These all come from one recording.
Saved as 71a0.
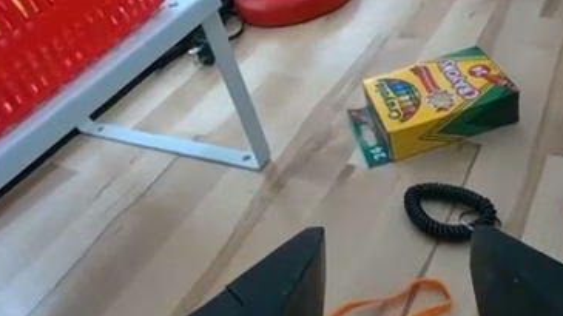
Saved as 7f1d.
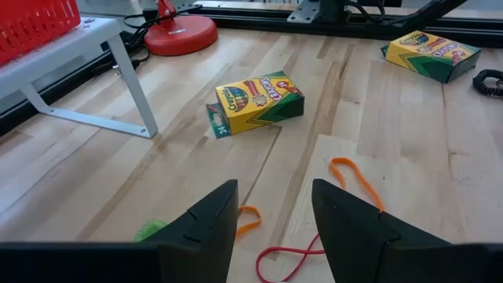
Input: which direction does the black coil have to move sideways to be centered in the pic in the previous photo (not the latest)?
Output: left
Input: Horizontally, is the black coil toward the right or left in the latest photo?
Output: right
